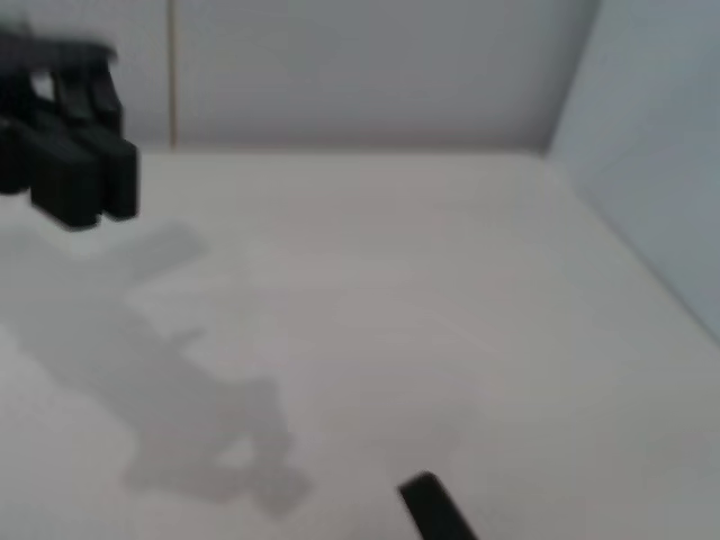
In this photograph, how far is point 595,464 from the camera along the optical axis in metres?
0.421

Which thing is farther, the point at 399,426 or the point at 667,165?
the point at 667,165

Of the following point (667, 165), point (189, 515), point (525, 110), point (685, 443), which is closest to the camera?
point (189, 515)

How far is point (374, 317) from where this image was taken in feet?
1.669

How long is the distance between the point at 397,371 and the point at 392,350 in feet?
0.074

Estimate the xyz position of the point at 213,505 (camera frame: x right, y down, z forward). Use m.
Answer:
(-0.082, 0.124, 0.364)

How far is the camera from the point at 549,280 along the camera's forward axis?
584 mm

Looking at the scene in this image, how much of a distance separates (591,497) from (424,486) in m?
0.163

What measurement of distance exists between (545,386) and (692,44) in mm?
298

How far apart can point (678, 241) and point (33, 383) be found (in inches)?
19.52

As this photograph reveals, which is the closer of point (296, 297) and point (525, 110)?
point (296, 297)

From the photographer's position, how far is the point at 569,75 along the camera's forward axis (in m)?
0.730

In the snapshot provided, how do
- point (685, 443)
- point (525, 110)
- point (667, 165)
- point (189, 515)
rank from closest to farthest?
point (189, 515), point (685, 443), point (667, 165), point (525, 110)

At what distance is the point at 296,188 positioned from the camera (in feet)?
2.146

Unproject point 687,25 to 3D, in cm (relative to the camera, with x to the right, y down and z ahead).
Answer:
(25.3, -19.5, 54.3)

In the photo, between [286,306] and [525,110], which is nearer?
[286,306]

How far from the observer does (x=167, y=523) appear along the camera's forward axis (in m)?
0.356

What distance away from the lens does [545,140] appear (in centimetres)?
77.1

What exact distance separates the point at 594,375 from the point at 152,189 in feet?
1.338

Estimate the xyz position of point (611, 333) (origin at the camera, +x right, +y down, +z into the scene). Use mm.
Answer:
(191, 48, 536)

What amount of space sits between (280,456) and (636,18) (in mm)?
477

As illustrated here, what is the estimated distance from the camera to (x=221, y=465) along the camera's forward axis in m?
0.387

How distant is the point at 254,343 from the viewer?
1.548 feet
